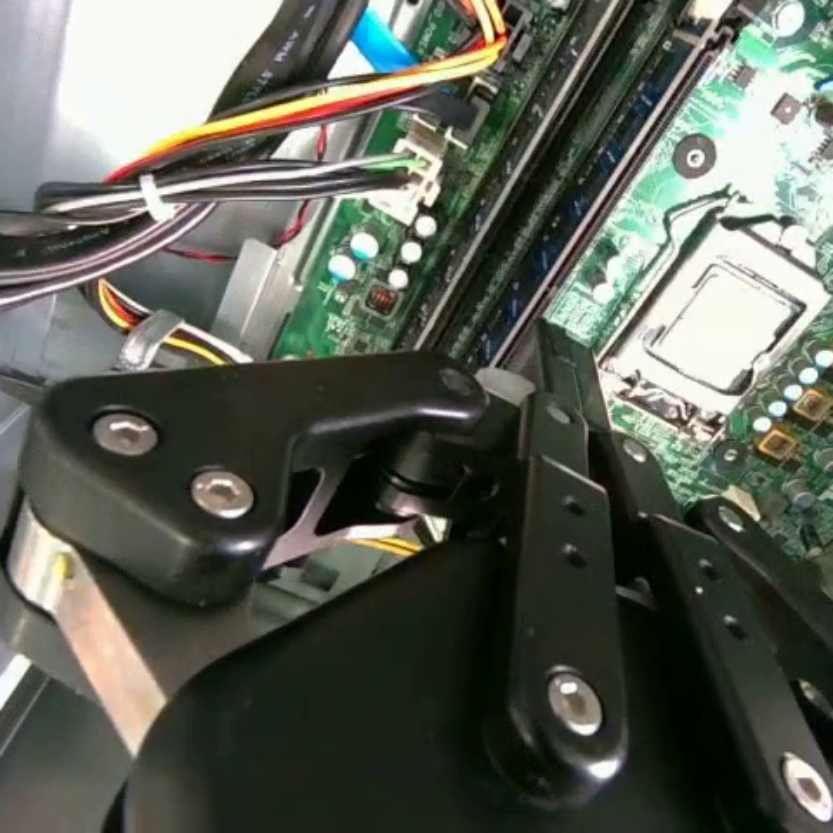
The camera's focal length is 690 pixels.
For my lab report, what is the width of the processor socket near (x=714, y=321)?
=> About 5.5 cm
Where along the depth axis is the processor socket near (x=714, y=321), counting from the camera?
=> About 21.0 cm
